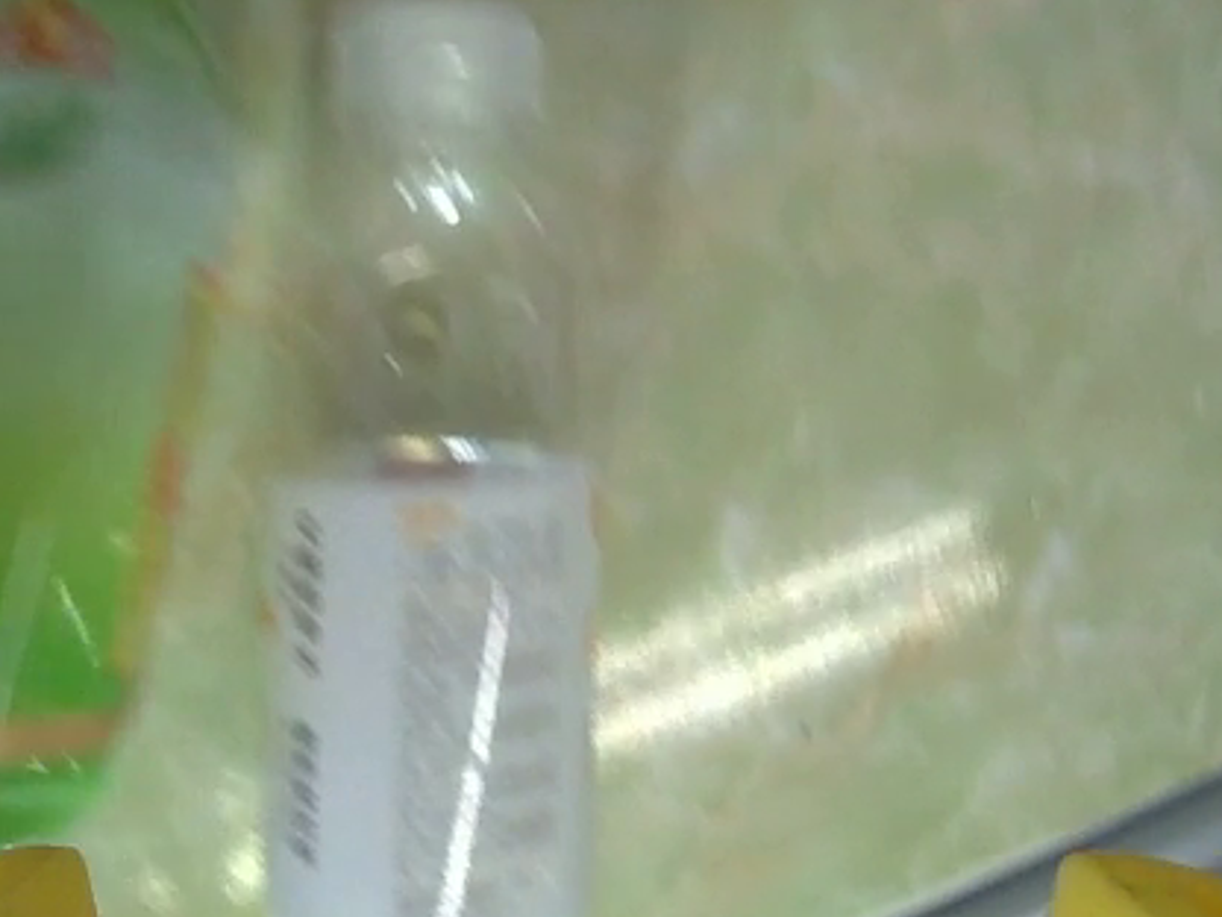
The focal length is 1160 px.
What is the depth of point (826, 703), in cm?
29.1
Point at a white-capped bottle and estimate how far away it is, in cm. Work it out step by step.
Location: (433, 539)
Edges: (277, 504), (588, 512)
Size in pixels = √((588 − 277)² + (512 − 504)²) = 311 px
Actual size ≈ 5.7 cm
Depth = focal length × actual size ÷ size in pixels = 1160 × 5.7 ÷ 311 = 21.3 cm
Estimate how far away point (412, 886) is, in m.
0.203
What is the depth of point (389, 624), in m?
0.199
